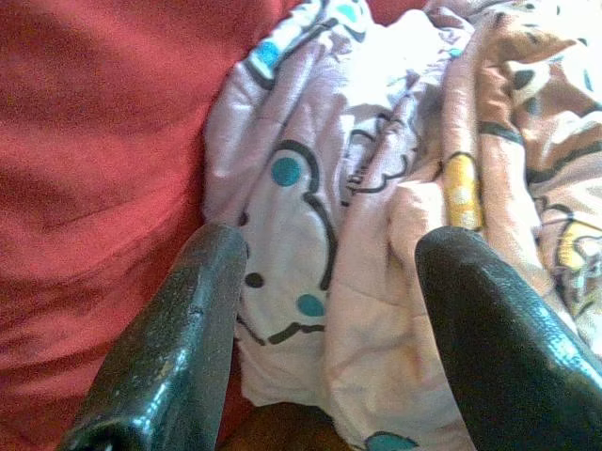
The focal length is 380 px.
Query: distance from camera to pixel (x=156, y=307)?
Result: approximately 6.5 centimetres
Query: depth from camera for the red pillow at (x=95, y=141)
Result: approximately 20.4 centimetres
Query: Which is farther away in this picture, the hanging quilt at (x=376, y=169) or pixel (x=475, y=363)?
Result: the hanging quilt at (x=376, y=169)
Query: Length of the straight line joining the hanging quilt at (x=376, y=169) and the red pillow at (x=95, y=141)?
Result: approximately 20.8 centimetres
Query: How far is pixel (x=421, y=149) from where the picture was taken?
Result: approximately 32.6 centimetres
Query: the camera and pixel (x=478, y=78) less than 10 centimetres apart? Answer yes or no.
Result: no
